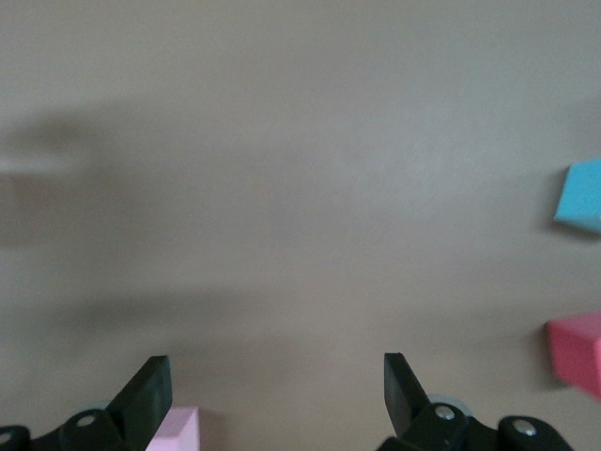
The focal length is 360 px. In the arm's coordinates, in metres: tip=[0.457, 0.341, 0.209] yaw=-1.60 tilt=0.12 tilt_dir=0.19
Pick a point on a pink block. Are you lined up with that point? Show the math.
Pink block: at (575, 335)
Where the gripper would land: (296, 285)
Gap right in the picture ≈ 0.263 m
Gap up in the picture ≈ -0.046 m
Picture right, in the arm's axes = (cos(yaw), sin(yaw)) = (cos(-1.60), sin(-1.60)) = (-0.029, -1.000)
Picture up, in the arm's axes = (-sin(yaw), cos(yaw)) = (1.000, -0.029)
Move = gap right * picture right + gap up * picture up = 0.263 * (-0.029, -1.000) + (-0.046) * (1.000, -0.029) = (-0.054, -0.262) m
New position = tip + move = (0.457, 0.341) + (-0.054, -0.262) = (0.403, 0.079) m
Distance to move = sqrt((-0.054)^2 + (-0.262)^2) = 0.268 m
Lined up (within 0.02 m)? 0.268 >= 0.02, so no
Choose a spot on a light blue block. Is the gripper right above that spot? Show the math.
Light blue block: at (578, 209)
Where the gripper would land: (296, 285)
Gap right in the picture ≈ 0.276 m
Gap up in the picture ≈ 0.074 m
Picture right, in the arm's axes = (cos(yaw), sin(yaw)) = (cos(-1.60), sin(-1.60)) = (-0.029, -1.000)
Picture up, in the arm's axes = (-sin(yaw), cos(yaw)) = (1.000, -0.029)
Move = gap right * picture right + gap up * picture up = 0.276 * (-0.029, -1.000) + 0.074 * (1.000, -0.029) = (0.066, -0.278) m
New position = tip + move = (0.457, 0.341) + (0.066, -0.278) = (0.523, 0.063) m
Distance to move = sqrt(0.066^2 + (-0.278)^2) = 0.286 m
Lined up (within 0.02 m)? 0.286 >= 0.02, so no
